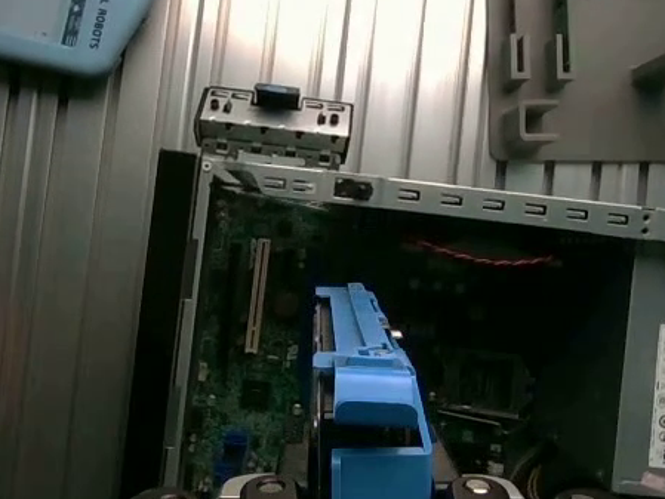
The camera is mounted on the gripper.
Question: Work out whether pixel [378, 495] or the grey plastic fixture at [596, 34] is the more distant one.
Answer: The grey plastic fixture at [596, 34].

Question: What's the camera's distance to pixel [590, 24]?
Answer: 467 millimetres.

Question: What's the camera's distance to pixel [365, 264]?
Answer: 454 millimetres.

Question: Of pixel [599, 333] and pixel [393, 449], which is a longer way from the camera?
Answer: Pixel [599, 333].

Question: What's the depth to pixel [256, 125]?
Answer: 334 millimetres.

